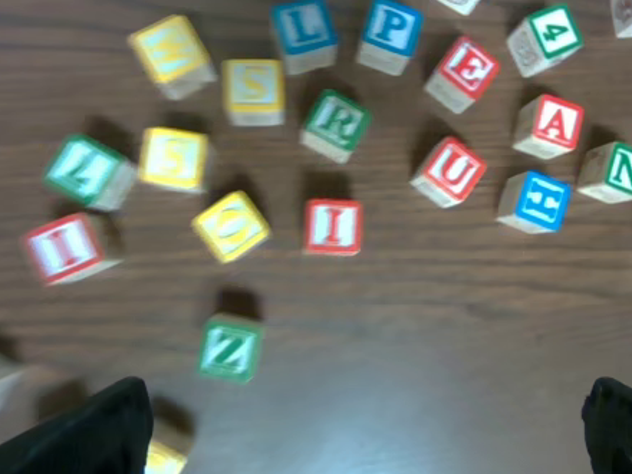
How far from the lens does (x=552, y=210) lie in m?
0.274

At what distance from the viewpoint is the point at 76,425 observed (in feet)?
0.251

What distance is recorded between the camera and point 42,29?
29.5 centimetres

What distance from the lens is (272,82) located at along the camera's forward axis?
0.883 ft

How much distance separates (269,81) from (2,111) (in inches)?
6.27

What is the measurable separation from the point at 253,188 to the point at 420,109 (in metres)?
0.120

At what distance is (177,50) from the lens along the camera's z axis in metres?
0.267

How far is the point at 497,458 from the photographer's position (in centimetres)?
29.6

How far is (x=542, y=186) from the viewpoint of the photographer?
10.78 inches

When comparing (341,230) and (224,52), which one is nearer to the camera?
(341,230)

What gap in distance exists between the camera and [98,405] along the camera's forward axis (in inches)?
3.27

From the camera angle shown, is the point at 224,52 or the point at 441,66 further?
the point at 224,52

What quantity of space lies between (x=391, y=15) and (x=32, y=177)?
23.2cm

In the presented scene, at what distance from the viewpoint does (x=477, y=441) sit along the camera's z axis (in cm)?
29.6

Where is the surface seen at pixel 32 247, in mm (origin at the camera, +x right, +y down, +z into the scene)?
(-148, 6, 260)

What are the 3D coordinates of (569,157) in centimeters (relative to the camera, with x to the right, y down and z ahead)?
(17.6, -5.5, 30.7)

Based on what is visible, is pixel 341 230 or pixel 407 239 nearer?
pixel 341 230

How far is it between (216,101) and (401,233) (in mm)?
143

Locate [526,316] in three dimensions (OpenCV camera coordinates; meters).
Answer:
(0.142, 0.054, 0.301)

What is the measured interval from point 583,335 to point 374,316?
148mm

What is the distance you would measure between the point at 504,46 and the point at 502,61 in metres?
0.010
